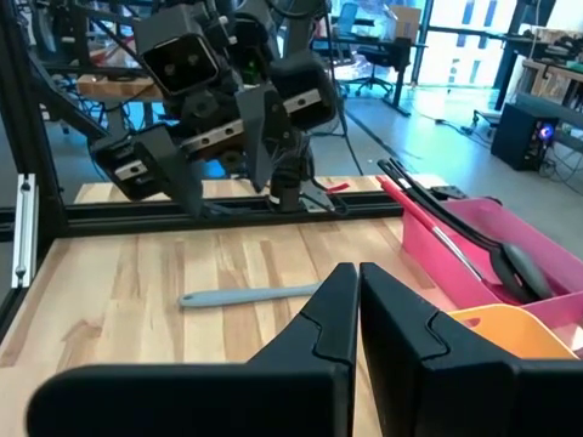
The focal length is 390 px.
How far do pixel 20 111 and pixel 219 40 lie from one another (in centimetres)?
35.7

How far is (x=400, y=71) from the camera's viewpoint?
4592mm

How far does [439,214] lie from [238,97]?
1.466 ft

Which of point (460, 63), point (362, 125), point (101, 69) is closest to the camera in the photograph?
point (101, 69)

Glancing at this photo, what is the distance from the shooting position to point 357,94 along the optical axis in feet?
16.291

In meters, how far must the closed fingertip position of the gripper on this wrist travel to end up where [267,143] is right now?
0.206

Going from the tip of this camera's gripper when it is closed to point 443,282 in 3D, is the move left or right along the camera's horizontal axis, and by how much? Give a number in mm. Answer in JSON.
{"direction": "right", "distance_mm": 201}

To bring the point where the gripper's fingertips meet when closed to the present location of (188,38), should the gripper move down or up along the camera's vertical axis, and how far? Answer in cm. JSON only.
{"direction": "up", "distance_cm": 13.9}

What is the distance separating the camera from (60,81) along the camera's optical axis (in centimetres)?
150.3

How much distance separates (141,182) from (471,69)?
546.4cm

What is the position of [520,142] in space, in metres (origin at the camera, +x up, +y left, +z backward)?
(0.646, -1.951, -3.193)

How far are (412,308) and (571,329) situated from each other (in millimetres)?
560

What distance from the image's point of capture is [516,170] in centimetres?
318.5

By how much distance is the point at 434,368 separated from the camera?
54 mm

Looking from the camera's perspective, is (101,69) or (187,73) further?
(101,69)

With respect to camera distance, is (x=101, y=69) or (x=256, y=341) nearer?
(x=256, y=341)

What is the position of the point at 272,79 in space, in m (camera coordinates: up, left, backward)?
(0.102, 0.013, -0.291)

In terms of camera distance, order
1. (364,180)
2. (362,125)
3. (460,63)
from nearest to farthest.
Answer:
(364,180)
(362,125)
(460,63)

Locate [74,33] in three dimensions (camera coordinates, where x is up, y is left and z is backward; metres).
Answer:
(0.700, 0.815, -1.550)

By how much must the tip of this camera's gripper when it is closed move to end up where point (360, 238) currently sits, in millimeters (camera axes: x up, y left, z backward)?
(-17, -99, -561)

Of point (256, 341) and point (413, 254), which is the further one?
point (413, 254)

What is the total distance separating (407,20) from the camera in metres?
4.308

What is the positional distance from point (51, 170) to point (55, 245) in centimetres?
11.2

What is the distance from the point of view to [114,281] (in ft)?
1.789

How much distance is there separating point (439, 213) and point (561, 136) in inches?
134.42

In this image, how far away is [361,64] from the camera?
15.695 ft

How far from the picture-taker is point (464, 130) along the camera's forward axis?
401.2 centimetres
